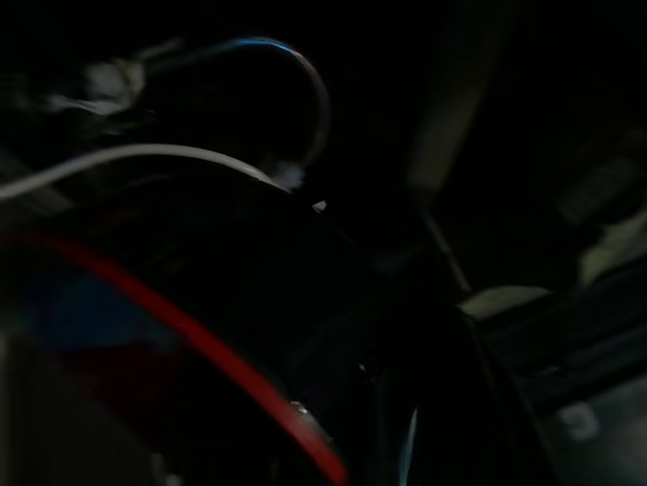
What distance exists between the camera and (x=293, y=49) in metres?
0.437

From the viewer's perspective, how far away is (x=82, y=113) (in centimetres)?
37.3

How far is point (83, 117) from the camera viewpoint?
37.5cm

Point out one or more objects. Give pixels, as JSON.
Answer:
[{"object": "red wire", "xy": [202, 344]}]

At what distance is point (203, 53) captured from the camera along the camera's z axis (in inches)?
15.82

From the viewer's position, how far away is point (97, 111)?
0.377 m

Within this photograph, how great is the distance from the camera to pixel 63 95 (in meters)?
0.363
